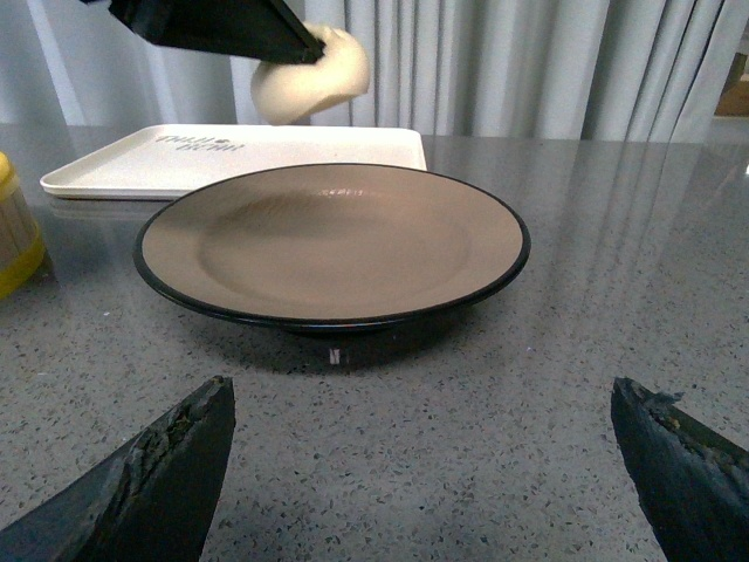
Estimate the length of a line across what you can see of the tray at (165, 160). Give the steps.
Actual size ≈ 40.1 cm
Opposite edges: (61, 168), (421, 147)
Size in pixels = √((421 − 61)² + (168 − 147)²) = 361 px
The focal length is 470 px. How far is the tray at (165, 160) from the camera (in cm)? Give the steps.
Distance = focal length × actual size / size in pixels = 470 × 40.1 / 361 = 52.2 cm
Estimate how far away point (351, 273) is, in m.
0.294
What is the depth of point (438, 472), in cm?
18.4
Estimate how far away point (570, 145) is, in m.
0.641
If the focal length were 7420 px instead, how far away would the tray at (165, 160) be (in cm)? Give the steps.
Distance = focal length × actual size / size in pixels = 7420 × 40.1 / 361 = 824.2 cm
